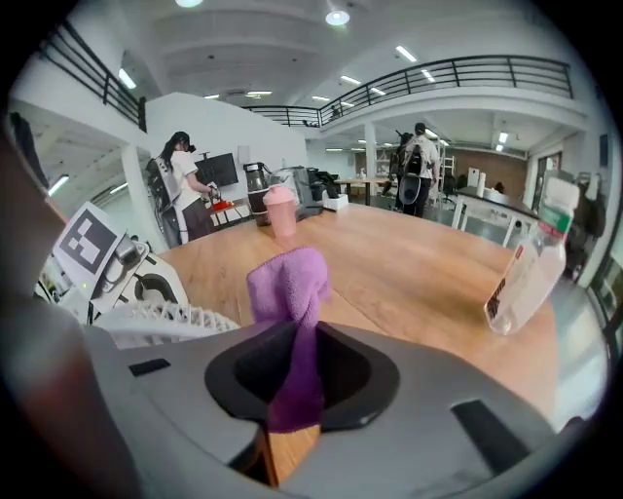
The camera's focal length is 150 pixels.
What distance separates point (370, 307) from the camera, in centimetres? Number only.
19.8
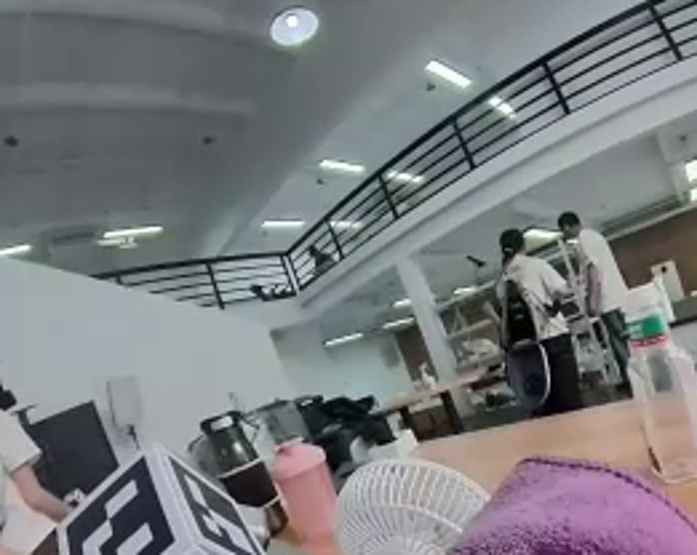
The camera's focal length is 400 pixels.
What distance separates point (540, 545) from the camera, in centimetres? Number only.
7.4
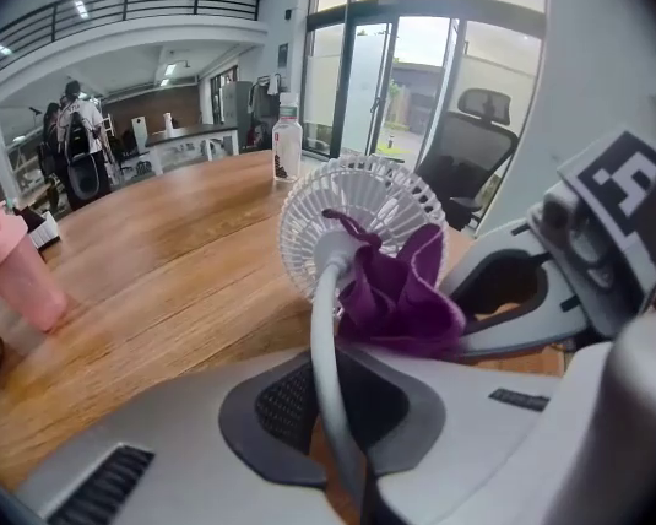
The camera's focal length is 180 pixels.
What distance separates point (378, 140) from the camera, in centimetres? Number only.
249.6
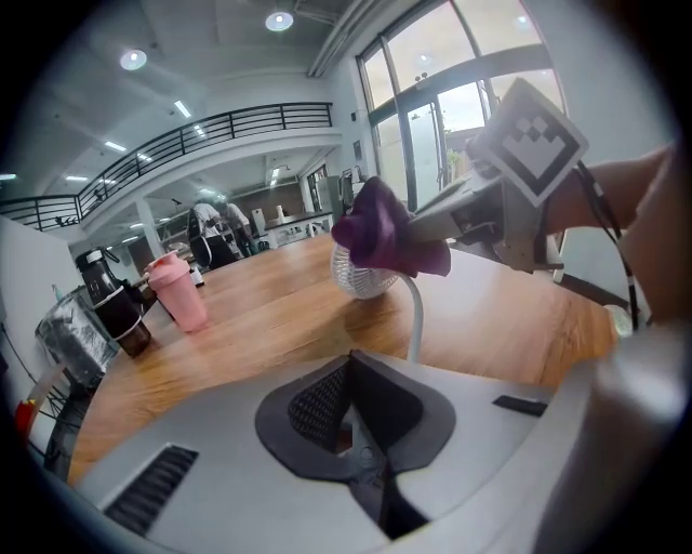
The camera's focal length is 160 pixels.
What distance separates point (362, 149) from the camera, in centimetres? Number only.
315.2
